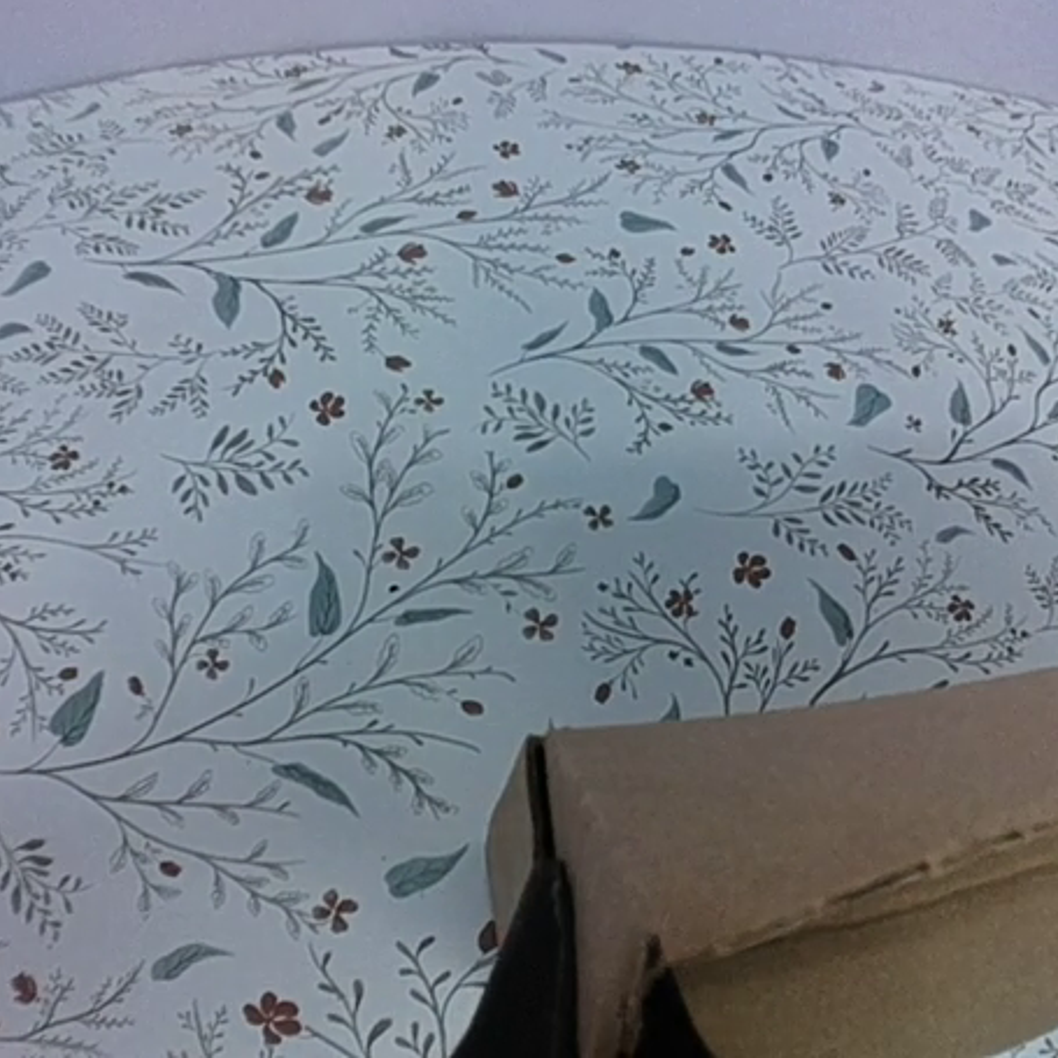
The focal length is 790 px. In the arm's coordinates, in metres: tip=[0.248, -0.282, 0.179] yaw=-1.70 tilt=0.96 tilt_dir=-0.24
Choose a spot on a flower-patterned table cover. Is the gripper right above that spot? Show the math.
Flower-patterned table cover: at (336, 424)
Going straight down, the gripper lands at: (580, 898)
Error right in the image ≈ -0.078 m
Error up in the image ≈ 0.191 m
Image right, in the arm's axes = (cos(yaw), sin(yaw)) = (cos(-1.70), sin(-1.70)) = (-0.129, -0.992)
Image up, in the arm's axes = (-sin(yaw), cos(yaw)) = (0.992, -0.129)
Move = error right × image right + error up × image up = -0.078 × (-0.129, -0.992) + 0.191 × (0.992, -0.129) = (0.200, 0.053) m
New position = tip + move = (0.248, -0.282) + (0.200, 0.053) = (0.448, -0.229) m
Distance to move = √(0.200² + 0.053²) = 0.207 m
Lined up (within 0.02 m)? 0.207 ≥ 0.02, so no
